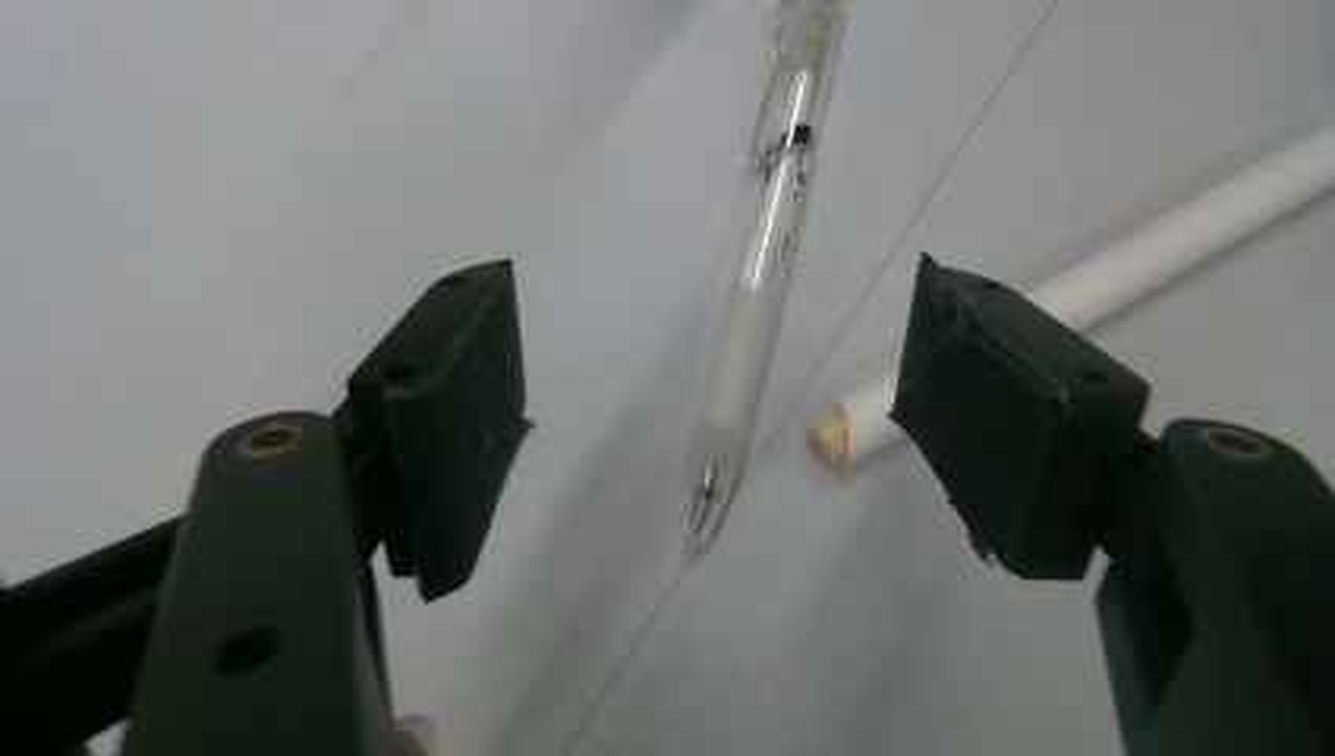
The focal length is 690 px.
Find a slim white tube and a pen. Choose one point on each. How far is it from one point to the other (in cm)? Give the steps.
Slim white tube: at (1264, 193), depth: about 14.7 cm
Pen: at (719, 411), depth: about 14.9 cm
Offset across the image: about 12.7 cm
Depth offset = 14.9 - 14.7 = 0.2 cm
Distance = sqrt(offset across the image^2 + depth offset^2) = sqrt(12.7^2 + 0.2^2) = 12.7 cm
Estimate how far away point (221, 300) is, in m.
0.160
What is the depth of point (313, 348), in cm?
15.6
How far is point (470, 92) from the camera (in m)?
0.173
